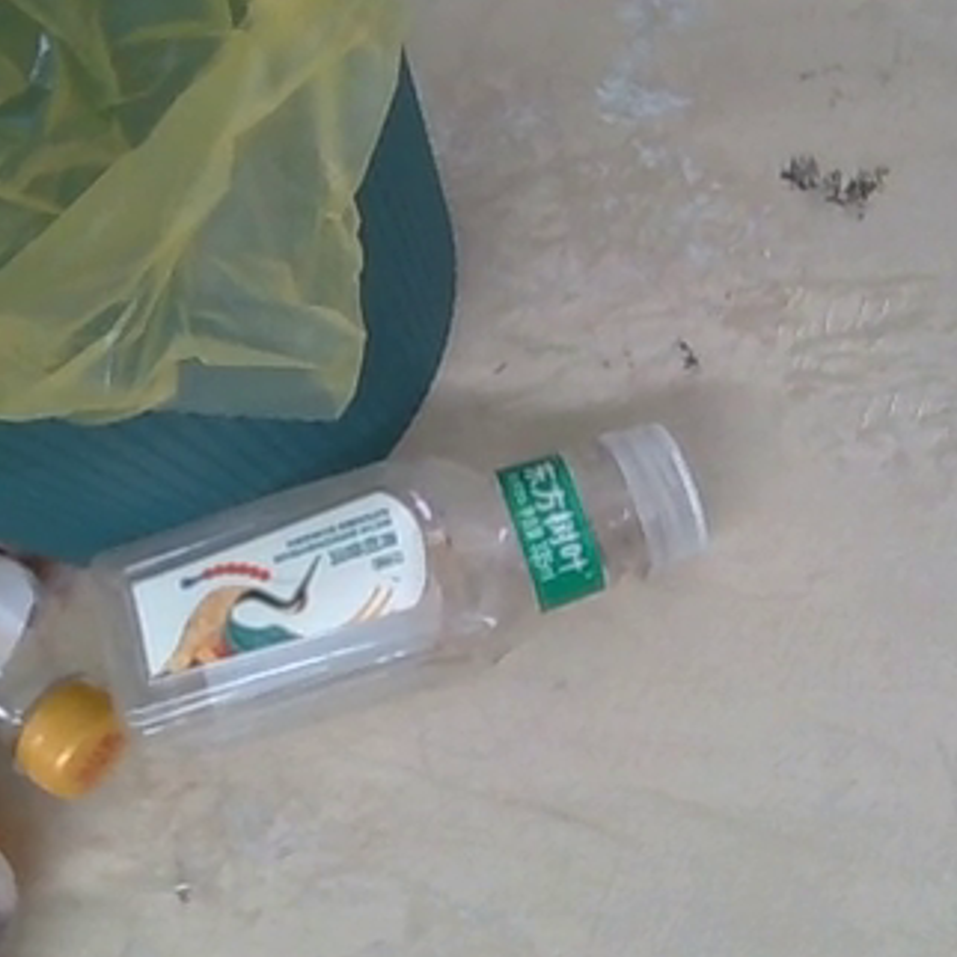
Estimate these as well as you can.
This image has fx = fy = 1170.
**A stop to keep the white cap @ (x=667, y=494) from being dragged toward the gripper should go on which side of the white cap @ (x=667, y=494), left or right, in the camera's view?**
left

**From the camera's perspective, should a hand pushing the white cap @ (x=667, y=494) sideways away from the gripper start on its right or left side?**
left

